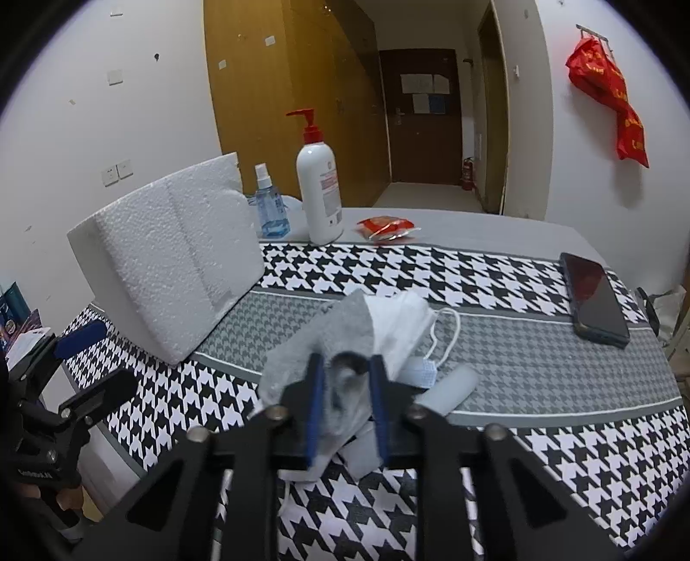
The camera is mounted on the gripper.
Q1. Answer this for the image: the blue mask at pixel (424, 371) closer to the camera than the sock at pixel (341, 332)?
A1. Nope

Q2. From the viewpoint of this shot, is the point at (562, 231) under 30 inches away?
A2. Yep

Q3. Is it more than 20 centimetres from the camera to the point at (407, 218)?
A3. Yep

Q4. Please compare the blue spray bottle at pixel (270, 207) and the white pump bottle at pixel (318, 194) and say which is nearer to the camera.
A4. The white pump bottle

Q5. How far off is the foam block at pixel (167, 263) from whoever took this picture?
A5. 191 millimetres

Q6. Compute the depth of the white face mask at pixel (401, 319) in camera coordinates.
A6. 143 millimetres

